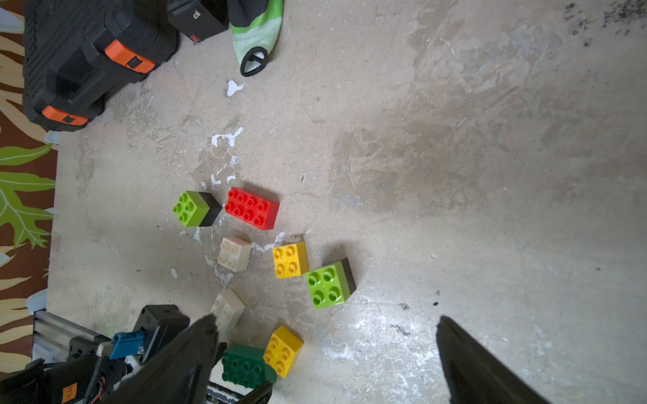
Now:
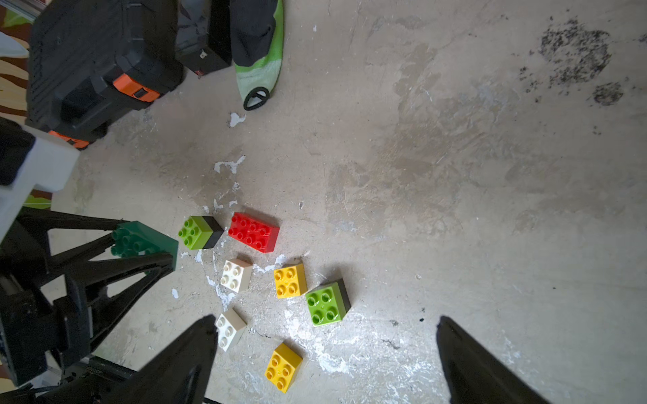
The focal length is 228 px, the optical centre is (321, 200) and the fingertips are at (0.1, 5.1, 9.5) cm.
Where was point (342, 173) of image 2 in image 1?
[348, 142]
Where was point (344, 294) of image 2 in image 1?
[348, 274]
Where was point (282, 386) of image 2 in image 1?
[282, 371]
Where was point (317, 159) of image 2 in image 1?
[321, 127]
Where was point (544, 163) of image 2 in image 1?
[592, 121]
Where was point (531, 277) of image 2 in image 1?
[570, 256]
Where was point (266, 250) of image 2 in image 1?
[265, 228]
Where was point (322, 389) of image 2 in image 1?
[324, 375]
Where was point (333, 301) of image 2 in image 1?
[335, 281]
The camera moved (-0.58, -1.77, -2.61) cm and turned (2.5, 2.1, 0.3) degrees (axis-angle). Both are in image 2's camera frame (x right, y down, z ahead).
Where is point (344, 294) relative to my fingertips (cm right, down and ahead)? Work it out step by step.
Match in image 1: (348, 274)
Lens distortion: small
With the camera's turn undone = (348, 274) rotated by (-2.5, -2.1, -0.3) degrees = (340, 285)
Disparity in y = 285 − 294 = -9 px, too small to triangulate
Estimated depth ≈ 25.2 cm
Right of the camera ≈ 2.5 cm
Down from the camera ≈ 9.6 cm
From the fingertips = (right, down, depth) − fingertips = (2.5, 9.6, 25.2) − (0.1, 5.1, 9.5) = (2.4, 4.5, 15.7) cm
Between the fingers? no
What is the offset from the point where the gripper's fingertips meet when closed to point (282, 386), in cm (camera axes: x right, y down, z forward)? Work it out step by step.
Match in image 1: (282, 371)
Lens distortion: small
With the camera's turn undone = (282, 371) rotated by (-2.5, -2.1, -0.3) degrees = (273, 389)
Disparity in x = 273 − 282 = -9 px, too small to triangulate
Estimated depth ≈ 25.5 cm
Right of the camera ≈ -4.3 cm
Down from the camera ≈ 19.5 cm
From the fingertips = (right, down, depth) − fingertips = (-4.3, 19.5, 25.5) − (0.1, 5.1, 9.5) = (-4.4, 14.4, 16.0) cm
Between the fingers? no
